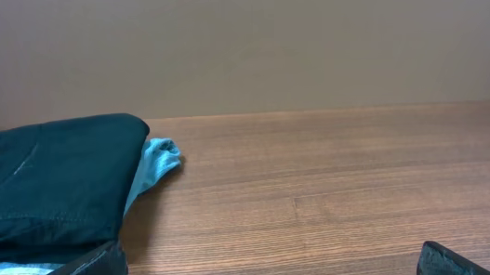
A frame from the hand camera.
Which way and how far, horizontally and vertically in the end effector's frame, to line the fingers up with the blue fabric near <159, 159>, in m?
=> 0.156 meters left and 0.119 meters down
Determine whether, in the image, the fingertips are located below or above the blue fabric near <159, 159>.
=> below
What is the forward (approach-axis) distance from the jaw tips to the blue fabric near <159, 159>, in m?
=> roughly 0.289 meters
